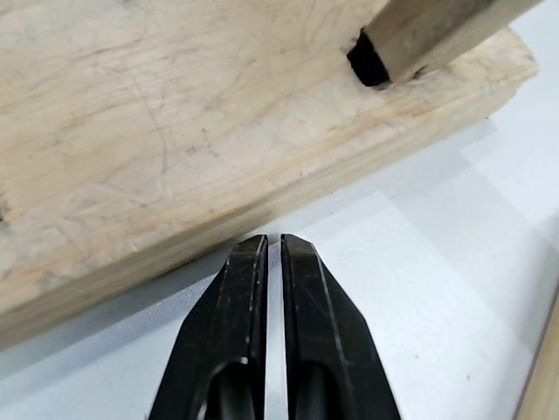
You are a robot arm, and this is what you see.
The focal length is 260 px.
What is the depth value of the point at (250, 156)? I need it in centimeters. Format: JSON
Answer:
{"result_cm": 8.1}
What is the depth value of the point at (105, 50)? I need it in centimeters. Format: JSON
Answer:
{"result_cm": 8.8}
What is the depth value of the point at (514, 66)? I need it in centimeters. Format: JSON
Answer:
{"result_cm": 10.9}
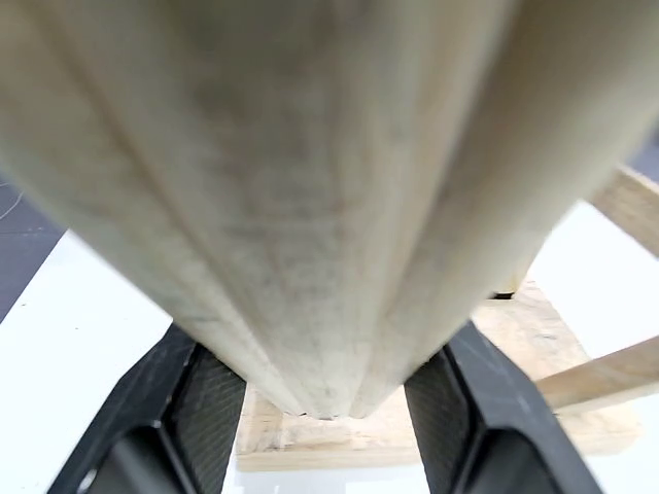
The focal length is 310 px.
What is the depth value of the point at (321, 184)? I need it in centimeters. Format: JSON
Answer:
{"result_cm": 3.4}
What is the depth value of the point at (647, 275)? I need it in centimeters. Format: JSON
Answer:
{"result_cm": 32.6}
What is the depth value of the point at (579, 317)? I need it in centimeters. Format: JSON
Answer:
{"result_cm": 27.9}
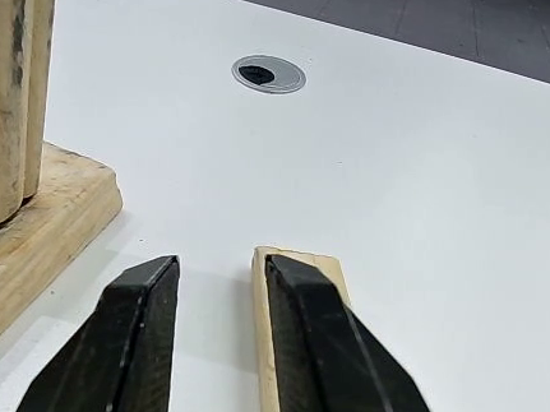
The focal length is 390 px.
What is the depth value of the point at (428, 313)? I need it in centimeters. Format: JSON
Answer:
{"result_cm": 18.3}
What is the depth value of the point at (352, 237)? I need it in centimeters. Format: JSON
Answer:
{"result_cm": 20.9}
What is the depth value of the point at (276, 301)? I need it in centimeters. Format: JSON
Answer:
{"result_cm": 9.1}
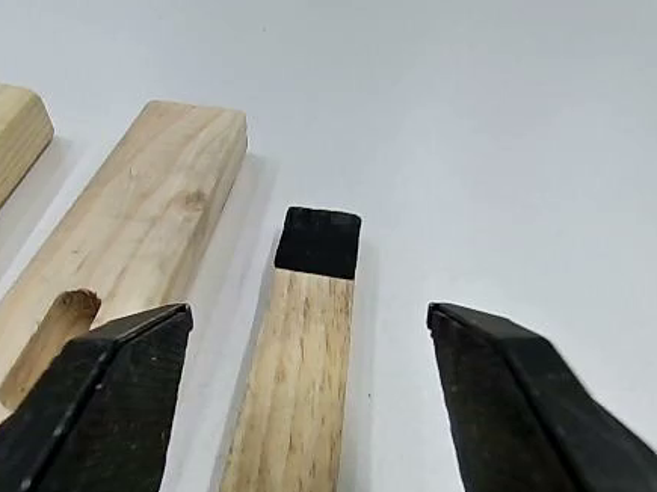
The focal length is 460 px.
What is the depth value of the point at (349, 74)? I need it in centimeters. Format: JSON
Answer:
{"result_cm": 24.1}
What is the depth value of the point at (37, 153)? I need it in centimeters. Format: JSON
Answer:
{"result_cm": 17.8}
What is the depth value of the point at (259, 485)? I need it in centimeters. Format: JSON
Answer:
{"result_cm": 9.7}
